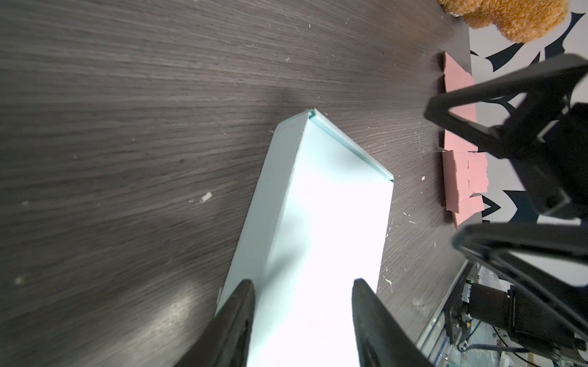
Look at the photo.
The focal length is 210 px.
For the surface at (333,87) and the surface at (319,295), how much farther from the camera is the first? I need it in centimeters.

About 7 cm

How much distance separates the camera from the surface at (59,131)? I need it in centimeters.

About 9 cm

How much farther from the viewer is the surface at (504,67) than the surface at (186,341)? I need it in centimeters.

About 42 cm

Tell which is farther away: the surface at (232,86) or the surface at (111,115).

The surface at (232,86)

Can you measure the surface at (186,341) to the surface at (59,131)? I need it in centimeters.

About 11 cm

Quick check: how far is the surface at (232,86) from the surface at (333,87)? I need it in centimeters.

About 10 cm

